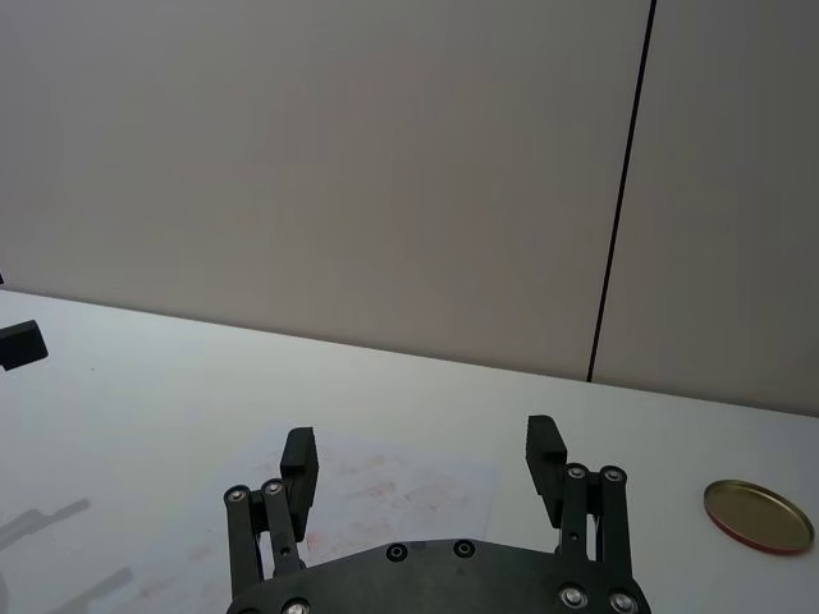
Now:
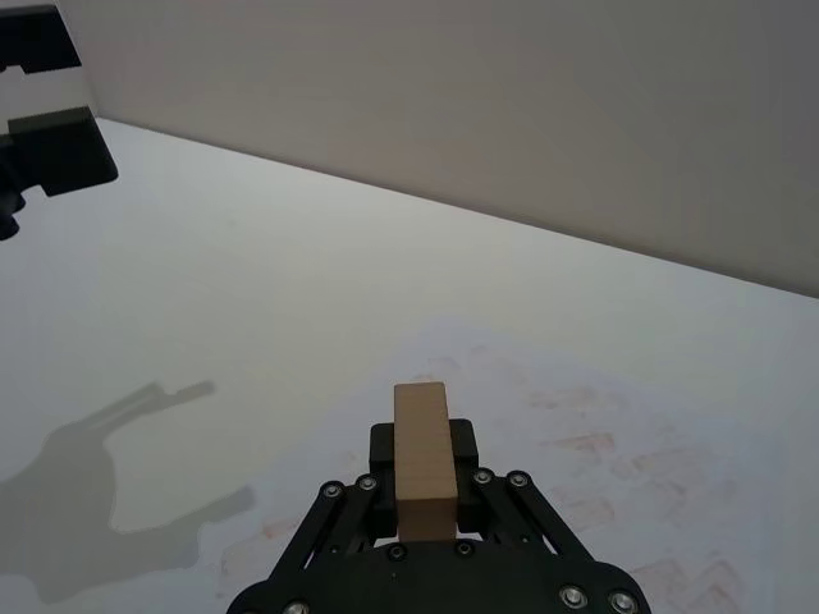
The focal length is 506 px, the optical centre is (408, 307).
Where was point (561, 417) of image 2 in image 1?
[360, 477]
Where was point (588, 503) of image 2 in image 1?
[375, 527]
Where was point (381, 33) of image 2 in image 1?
[218, 214]
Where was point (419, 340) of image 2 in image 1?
[259, 441]
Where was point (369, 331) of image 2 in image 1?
[219, 440]
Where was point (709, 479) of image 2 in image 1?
[451, 498]
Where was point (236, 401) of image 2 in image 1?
[111, 508]
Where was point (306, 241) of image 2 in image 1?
[163, 376]
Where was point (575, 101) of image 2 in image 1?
[361, 258]
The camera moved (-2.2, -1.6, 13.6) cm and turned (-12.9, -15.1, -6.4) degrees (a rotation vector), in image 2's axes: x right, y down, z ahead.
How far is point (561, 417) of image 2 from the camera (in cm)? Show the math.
Match in image 1: (360, 477)
Lens distortion: small
Corrected for the turn = (360, 477) rotated by (12.9, 15.1, 6.4) degrees = (482, 359)
Shift in x = 482 − 561 = -79 px
Pixels from centre = 482 − 408 = 74 px
Depth = (focal length × move right − pixels from centre × move ahead) ÷ shift = (506 × (-2.2) − 74 × 13.6) ÷ (-79) = (-1113.2 − 1006.4) ÷ (-79) = -2119.6 ÷ (-79) = 26.8 cm
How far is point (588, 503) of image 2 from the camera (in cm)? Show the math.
Match in image 1: (375, 527)
Lens distortion: small
Corrected for the turn = (375, 527) rotated by (12.9, 15.1, 6.4) degrees = (491, 406)
Shift in x = 491 − 588 = -97 px
Pixels from centre = 491 − 408 = 83 px
Depth = (focal length × move right − pixels from centre × move ahead) ÷ shift = (506 × (-2.2) − 83 × 13.6) ÷ (-97) = (-1113.2 − 1128.8) ÷ (-97) = -2242 ÷ (-97) = 23.1 cm
